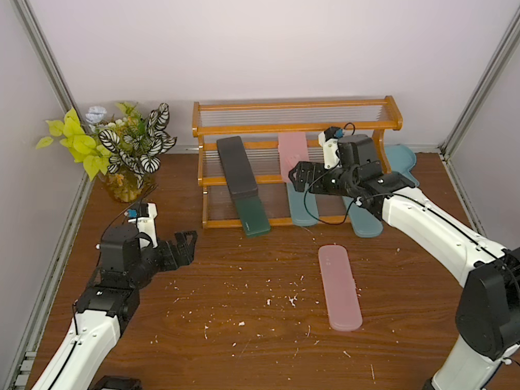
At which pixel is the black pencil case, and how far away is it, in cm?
(242, 181), 94.2 cm
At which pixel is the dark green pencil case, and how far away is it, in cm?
(254, 219), 103.0 cm
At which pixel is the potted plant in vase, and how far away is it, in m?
(120, 150), 0.880 m
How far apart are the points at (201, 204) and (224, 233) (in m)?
0.105
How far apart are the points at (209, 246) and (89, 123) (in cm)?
44.3
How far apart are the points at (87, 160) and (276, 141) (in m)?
0.485
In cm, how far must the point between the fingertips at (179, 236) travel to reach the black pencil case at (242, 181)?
21.2
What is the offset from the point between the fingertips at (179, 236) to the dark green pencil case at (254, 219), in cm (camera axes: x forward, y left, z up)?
19.3, -17.1, 1.9
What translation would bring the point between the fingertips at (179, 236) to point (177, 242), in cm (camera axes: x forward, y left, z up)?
-9.0, -1.2, 0.2
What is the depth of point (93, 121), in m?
0.933
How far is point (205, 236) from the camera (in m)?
1.033
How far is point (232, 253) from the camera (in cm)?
99.0
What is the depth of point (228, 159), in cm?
97.2
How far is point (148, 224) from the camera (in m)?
0.748
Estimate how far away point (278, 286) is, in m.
0.933
